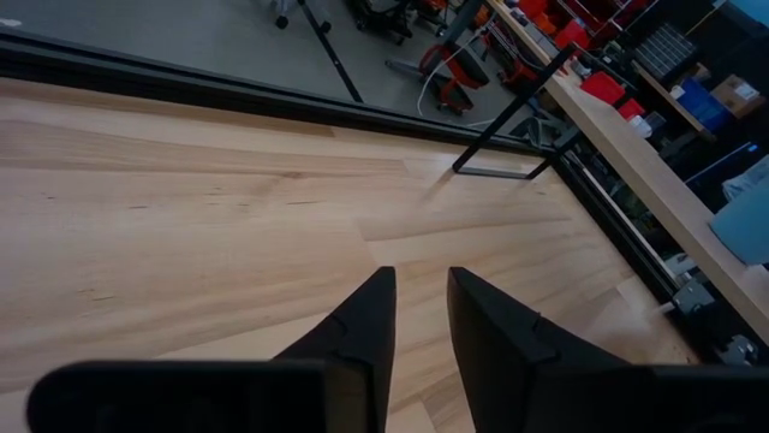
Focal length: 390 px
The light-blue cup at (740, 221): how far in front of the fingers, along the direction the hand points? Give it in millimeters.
235mm
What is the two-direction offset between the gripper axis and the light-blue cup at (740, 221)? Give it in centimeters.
31cm to the right, then 7cm down
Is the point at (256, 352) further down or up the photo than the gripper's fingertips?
down
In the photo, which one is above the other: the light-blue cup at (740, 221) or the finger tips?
the light-blue cup at (740, 221)
